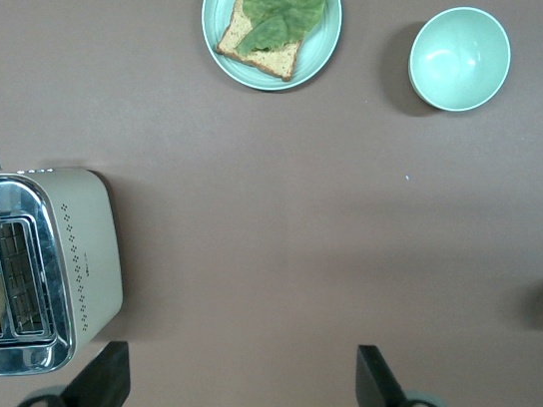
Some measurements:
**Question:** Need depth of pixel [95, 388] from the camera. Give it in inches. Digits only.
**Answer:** 4.7

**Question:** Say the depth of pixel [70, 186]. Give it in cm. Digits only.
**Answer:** 50.8

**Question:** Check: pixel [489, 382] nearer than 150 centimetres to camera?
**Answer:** Yes

